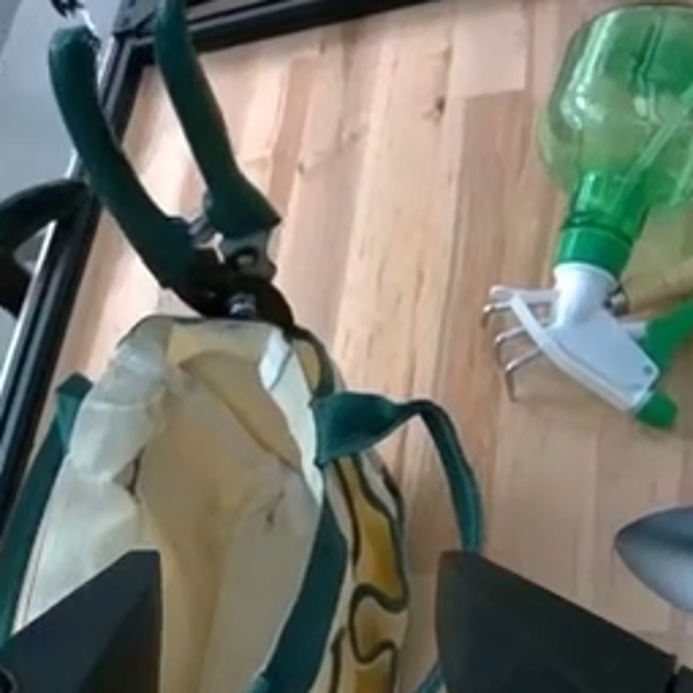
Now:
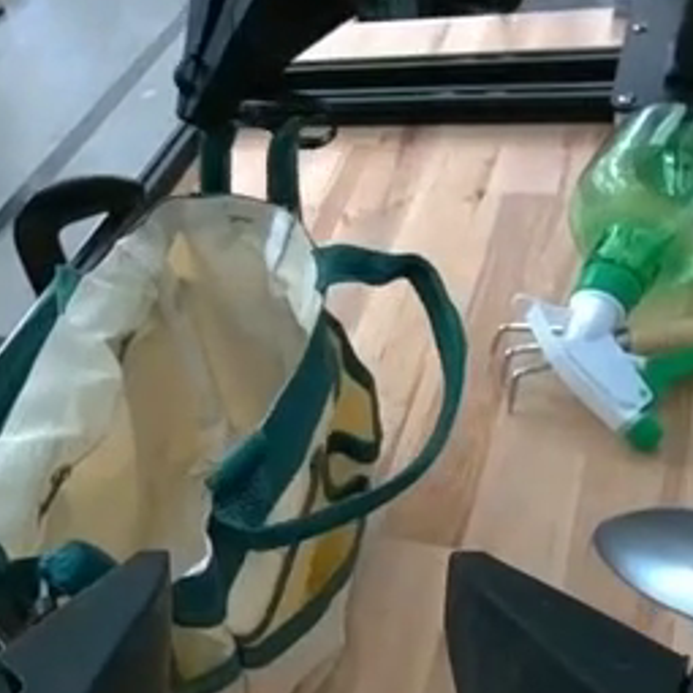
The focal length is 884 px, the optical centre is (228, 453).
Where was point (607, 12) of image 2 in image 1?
out of view
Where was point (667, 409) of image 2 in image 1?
[677, 375]
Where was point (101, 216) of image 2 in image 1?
[51, 223]
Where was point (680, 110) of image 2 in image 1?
[645, 16]
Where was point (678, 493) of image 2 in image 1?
out of view
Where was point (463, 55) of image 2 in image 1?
out of view
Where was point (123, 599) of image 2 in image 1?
on the gripper
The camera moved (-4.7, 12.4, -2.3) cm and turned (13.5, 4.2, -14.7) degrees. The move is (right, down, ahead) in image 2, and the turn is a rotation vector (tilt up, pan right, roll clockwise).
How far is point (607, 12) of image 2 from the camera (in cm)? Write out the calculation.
Same point in image 1: out of view, so can't triangulate
Depth ≈ 68.9 cm
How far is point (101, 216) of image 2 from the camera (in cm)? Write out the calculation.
Same point in image 1: (51, 223)
Lens distortion: small
Corrected for the turn = (51, 223) rotated by (-13.5, -4.2, 14.7) degrees = (28, 388)
Shift in y = 388 - 216 = 172 px
Pixels from centre = 388 - 453 = -65 px
Depth = (focal length * move down - pixels from centre * move ahead) / shift = (884 * 12.4 - (-65) * (-2.3)) / 172 = (10961.6 - 149.5) / 172 = 10812.1 / 172 = 62.9 cm
